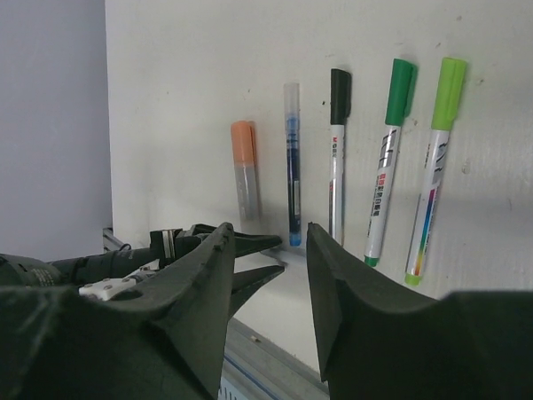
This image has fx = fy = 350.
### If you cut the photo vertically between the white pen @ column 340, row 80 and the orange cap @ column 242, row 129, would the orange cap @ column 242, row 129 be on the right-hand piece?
no

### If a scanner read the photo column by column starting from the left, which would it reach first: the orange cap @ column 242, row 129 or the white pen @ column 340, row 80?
the orange cap

